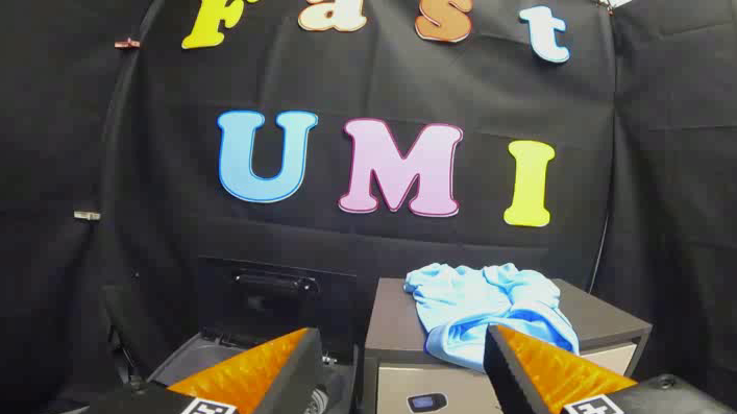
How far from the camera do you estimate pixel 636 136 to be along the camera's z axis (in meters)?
0.863

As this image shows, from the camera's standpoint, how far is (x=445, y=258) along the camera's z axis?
1.011m

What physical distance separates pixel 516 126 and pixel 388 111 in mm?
414

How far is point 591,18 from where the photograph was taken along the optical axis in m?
0.925

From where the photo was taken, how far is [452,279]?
22.16 inches

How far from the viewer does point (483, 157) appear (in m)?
0.998

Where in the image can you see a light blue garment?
(484, 308)

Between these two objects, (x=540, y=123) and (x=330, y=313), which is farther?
(x=540, y=123)

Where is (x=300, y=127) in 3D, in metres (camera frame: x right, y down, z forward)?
(-0.210, -0.273, 1.002)

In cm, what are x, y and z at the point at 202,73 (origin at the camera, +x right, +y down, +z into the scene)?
(-59.0, -51.3, 100.2)

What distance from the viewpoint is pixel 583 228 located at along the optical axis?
992 millimetres

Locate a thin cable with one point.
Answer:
[602,248]

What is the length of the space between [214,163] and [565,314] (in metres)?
1.033

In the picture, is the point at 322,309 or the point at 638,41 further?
the point at 638,41

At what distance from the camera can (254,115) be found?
998mm

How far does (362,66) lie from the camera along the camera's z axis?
39.08 inches

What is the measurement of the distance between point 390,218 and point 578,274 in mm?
695

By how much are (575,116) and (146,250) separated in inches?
62.44

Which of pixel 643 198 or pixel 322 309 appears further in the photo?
pixel 643 198
